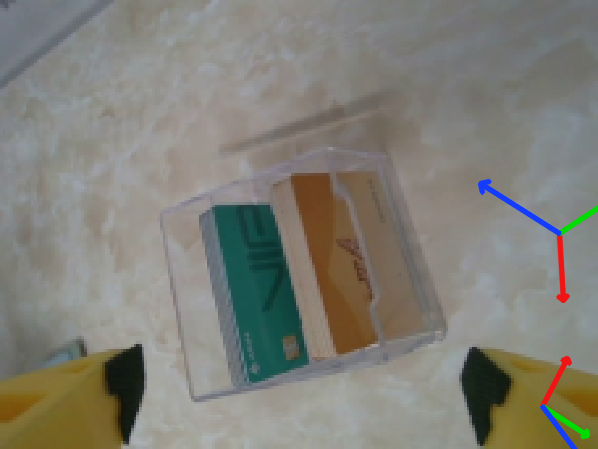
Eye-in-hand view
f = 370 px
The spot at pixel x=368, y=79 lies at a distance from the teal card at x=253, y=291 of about 0.142 m.
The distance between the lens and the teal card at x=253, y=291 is 0.179 m.
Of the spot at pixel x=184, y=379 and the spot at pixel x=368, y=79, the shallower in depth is the spot at pixel x=368, y=79.
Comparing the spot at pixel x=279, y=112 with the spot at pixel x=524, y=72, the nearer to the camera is the spot at pixel x=524, y=72.
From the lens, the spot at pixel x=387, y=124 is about 0.212 m away.
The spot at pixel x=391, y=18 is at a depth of 0.216 m.
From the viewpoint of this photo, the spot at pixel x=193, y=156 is 0.287 m away.
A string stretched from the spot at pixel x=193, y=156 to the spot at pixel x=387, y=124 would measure 0.153 m.
